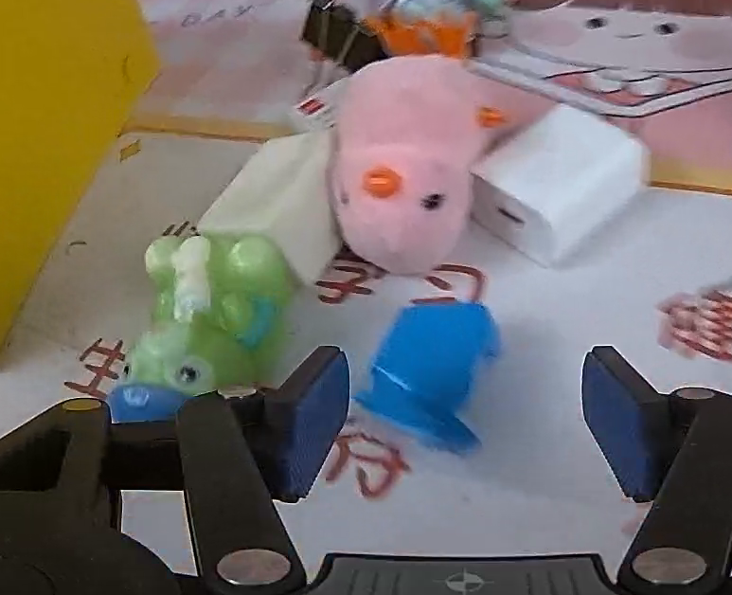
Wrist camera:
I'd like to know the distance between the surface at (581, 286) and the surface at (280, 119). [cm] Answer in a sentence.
Going straight from the surface at (581, 286) to the surface at (280, 119) covers 17.0 cm.

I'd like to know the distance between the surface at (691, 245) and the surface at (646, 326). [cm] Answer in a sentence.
Going straight from the surface at (691, 245) to the surface at (646, 326) covers 4.0 cm.

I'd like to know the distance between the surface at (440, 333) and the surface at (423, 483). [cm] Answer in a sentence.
Going straight from the surface at (440, 333) to the surface at (423, 483) covers 4.4 cm.

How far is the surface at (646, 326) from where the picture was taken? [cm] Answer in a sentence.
The z-distance from the camera to the surface at (646, 326) is 21.3 cm.

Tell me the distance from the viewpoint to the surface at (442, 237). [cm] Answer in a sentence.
The image puts the surface at (442, 237) at a depth of 22.8 cm.

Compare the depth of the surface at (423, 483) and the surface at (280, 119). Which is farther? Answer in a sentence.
Between the surface at (423, 483) and the surface at (280, 119), the object deeper in the scene is the surface at (280, 119).

